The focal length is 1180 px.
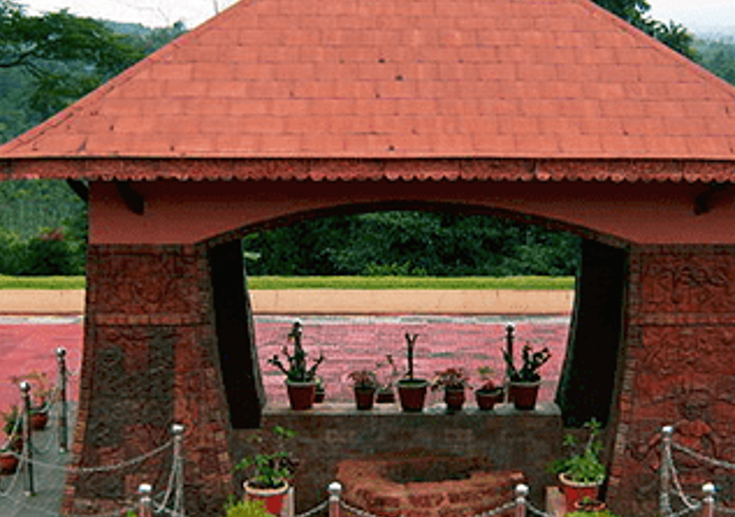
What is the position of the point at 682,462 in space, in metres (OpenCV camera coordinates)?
(2.89, 1.87, 10.81)

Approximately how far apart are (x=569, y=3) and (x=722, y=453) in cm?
453

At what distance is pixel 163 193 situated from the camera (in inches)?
416

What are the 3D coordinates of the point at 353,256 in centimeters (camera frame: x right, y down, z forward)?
(-28, -5, 2467)

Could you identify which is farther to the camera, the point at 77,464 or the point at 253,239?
the point at 253,239

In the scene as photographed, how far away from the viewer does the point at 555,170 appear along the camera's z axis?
32.3 feet

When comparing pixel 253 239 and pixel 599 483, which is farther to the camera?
pixel 253 239

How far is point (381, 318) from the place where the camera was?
70.5 feet

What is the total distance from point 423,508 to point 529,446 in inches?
77.0

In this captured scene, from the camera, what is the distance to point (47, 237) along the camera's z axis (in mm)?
27972

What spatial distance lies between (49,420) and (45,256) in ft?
43.7

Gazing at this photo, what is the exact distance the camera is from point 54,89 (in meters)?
26.1

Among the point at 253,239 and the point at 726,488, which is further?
the point at 253,239

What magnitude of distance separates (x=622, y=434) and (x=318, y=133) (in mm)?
3894

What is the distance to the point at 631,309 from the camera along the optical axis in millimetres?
10658

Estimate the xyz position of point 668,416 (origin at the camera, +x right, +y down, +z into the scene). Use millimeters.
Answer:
(2756, 1440, 10776)

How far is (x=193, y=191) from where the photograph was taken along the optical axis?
10.6 metres

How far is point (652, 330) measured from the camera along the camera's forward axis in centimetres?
1070

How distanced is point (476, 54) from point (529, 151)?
1.47 meters

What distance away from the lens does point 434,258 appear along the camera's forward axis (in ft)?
81.9

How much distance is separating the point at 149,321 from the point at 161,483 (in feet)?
4.96
